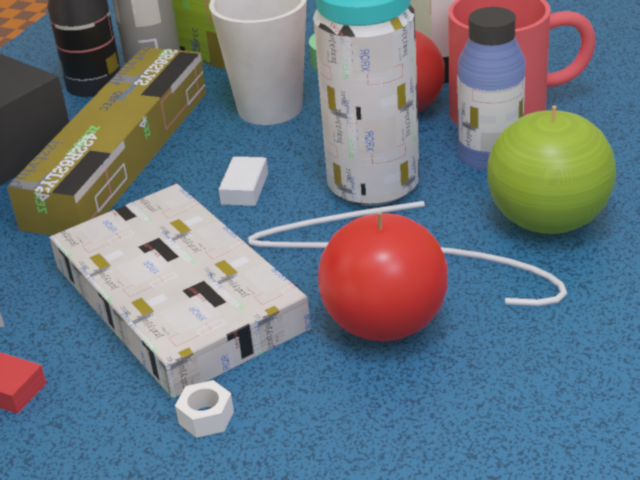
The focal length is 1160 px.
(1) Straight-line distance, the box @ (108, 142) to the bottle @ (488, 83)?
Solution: About 25.6 cm, straight-line.
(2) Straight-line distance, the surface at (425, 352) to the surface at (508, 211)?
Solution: About 11.5 cm, straight-line.
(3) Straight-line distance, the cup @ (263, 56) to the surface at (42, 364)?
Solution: About 28.1 cm, straight-line.
